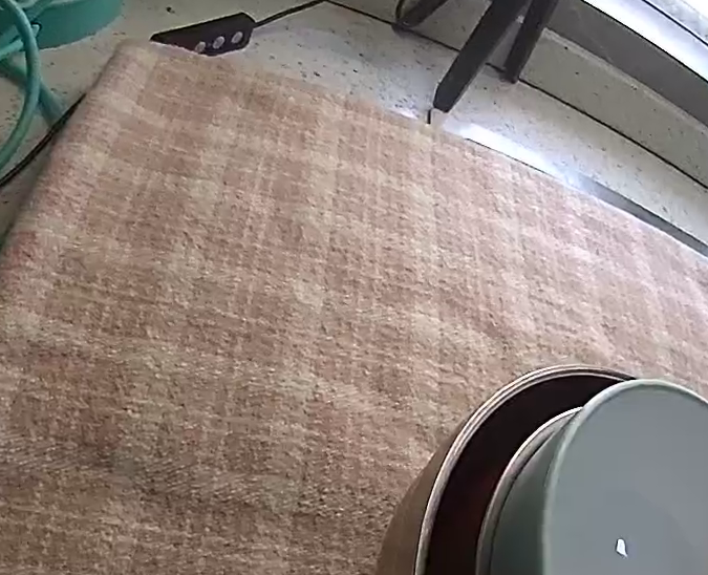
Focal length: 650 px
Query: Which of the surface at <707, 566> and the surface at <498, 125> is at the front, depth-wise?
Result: surface at <707, 566>
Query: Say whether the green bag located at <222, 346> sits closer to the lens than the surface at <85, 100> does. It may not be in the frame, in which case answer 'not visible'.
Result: not visible
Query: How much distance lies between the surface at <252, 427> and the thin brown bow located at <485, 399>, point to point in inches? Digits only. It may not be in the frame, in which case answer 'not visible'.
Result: not visible
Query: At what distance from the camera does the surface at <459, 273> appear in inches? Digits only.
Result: 11.0
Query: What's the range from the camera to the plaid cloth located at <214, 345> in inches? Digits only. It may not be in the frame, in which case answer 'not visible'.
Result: 8.5
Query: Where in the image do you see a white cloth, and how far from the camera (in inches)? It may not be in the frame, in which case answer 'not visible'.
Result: not visible
